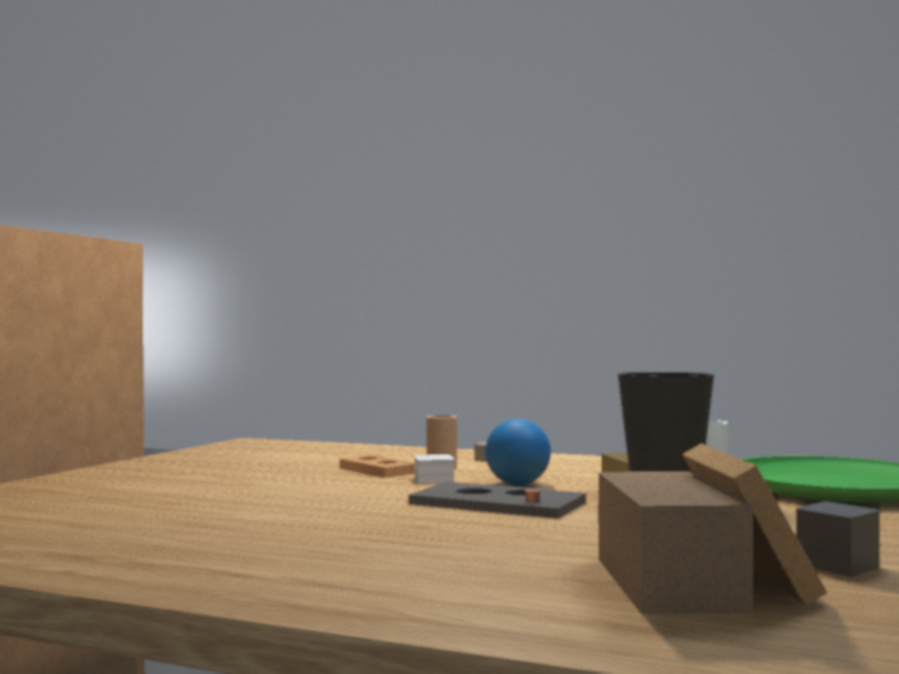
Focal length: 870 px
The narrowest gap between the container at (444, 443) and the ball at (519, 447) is 3 inches.
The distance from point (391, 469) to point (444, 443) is 3 inches.
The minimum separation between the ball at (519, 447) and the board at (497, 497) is 1 inch.
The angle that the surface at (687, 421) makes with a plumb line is 7°.
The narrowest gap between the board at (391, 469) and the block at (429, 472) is 1 inch.
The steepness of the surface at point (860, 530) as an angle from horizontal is 90°.
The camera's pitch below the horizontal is 0°.
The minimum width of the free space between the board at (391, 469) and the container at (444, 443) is 1 inch.
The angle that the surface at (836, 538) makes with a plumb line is 0°.
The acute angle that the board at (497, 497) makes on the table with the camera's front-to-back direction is 64°.
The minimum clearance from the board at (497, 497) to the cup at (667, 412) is 2 inches.
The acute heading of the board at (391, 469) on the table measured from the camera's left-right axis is 50°.
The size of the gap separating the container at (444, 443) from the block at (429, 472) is 2 inches.
